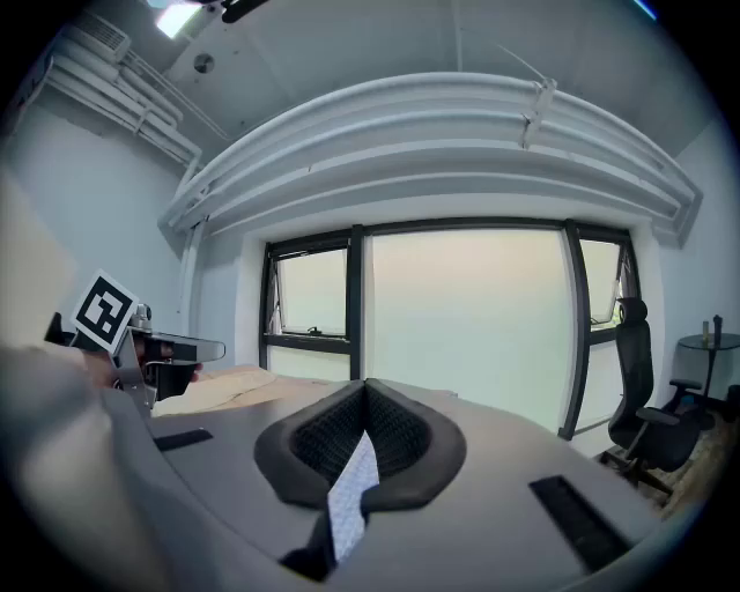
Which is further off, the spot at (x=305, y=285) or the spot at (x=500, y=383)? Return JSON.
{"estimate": "spot at (x=305, y=285)"}
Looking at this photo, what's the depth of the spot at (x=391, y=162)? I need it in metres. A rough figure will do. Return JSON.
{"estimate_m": 0.9}
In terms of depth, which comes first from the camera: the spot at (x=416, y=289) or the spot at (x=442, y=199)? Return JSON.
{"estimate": "spot at (x=442, y=199)"}
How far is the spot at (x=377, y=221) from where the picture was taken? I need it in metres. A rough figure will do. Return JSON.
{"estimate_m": 1.2}
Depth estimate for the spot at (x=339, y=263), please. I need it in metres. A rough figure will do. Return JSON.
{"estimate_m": 1.4}
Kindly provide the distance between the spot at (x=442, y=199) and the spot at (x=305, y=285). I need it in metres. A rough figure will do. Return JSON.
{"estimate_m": 1.3}
